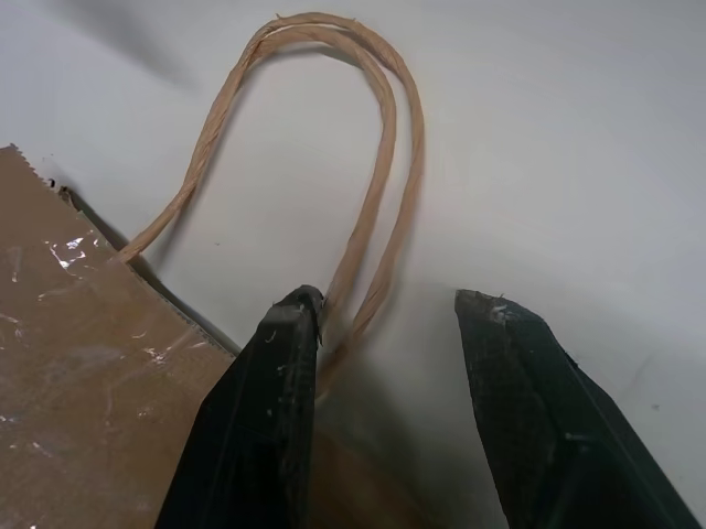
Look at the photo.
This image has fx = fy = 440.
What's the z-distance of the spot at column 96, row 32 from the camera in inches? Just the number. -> 6.9
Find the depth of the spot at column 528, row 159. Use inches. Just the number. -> 4.0
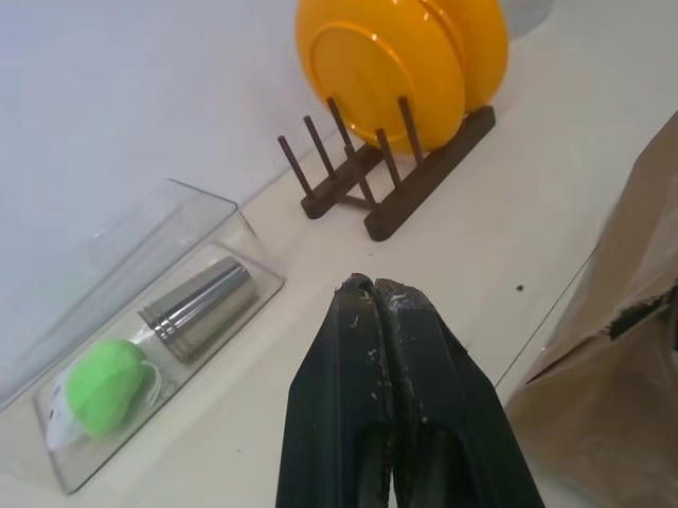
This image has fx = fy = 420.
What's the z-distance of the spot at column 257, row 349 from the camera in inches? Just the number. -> 13.5
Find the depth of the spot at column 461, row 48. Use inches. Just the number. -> 14.6
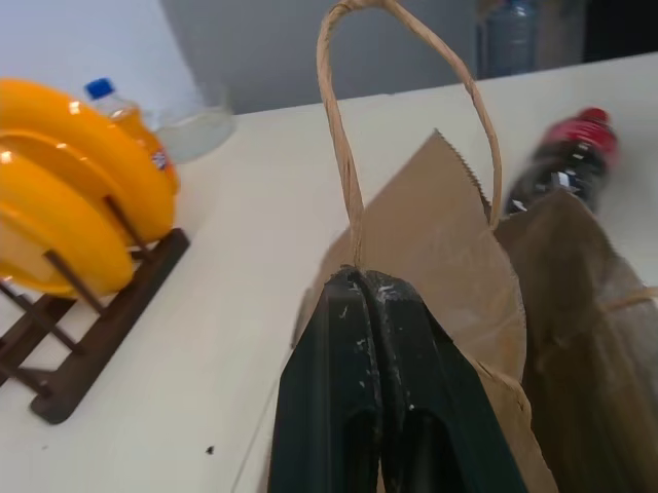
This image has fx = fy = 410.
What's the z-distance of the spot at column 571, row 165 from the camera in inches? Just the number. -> 11.9
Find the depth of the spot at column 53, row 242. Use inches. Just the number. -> 11.4
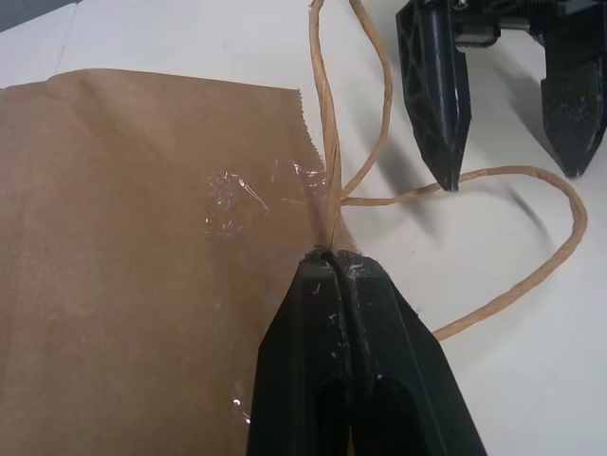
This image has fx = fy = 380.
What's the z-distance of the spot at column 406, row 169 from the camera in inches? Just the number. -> 7.7
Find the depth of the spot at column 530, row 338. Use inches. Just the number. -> 5.6
